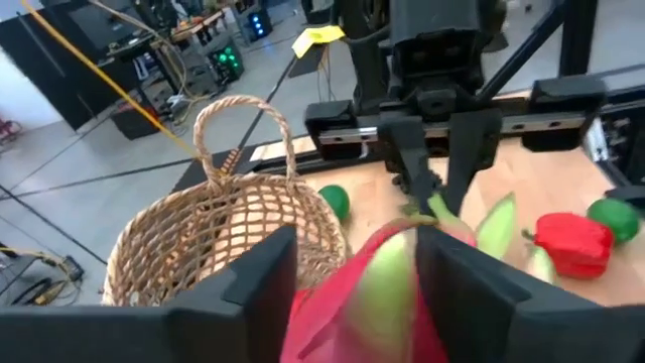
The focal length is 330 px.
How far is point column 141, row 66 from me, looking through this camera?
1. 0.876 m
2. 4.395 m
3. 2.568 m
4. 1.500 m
2
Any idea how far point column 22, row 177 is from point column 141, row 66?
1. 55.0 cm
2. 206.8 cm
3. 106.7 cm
2
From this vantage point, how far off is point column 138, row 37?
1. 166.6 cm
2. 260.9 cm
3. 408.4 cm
3
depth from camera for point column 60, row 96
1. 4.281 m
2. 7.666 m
1
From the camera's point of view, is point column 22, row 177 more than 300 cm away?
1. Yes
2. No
1
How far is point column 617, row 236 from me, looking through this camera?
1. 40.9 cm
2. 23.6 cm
1
